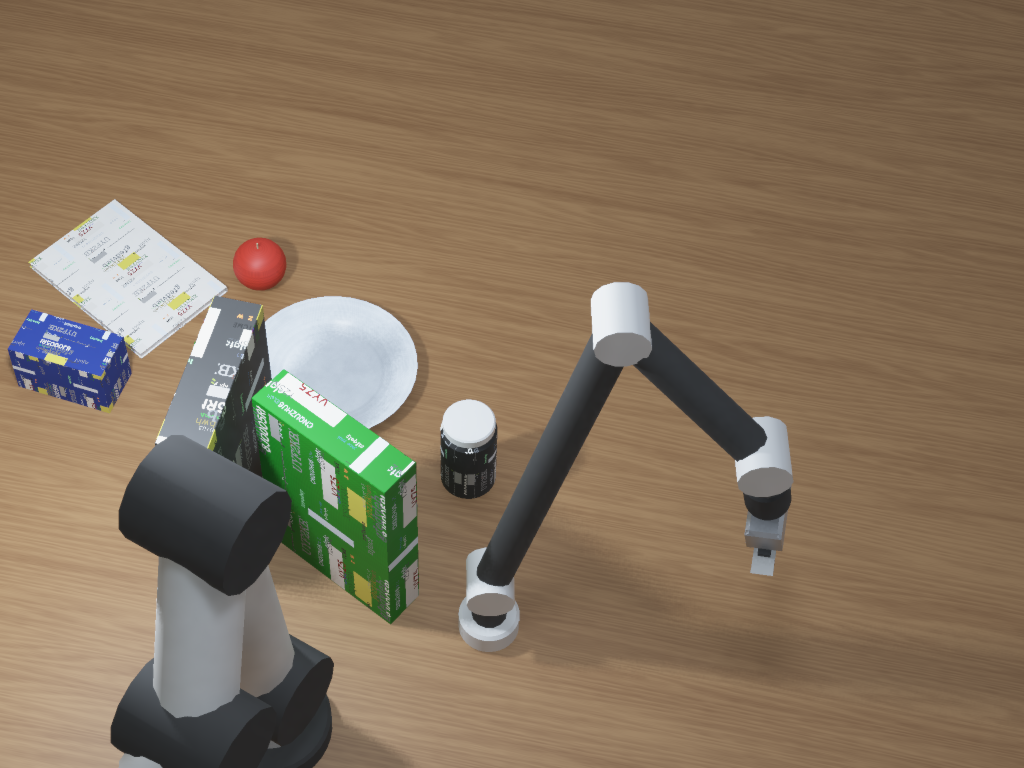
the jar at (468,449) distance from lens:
238 centimetres.
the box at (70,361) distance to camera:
248 centimetres.
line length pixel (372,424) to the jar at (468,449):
18 centimetres.
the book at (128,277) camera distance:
265 centimetres.
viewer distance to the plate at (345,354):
259 centimetres.
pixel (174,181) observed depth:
276 centimetres.
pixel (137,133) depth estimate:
281 centimetres.
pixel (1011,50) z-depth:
295 centimetres.
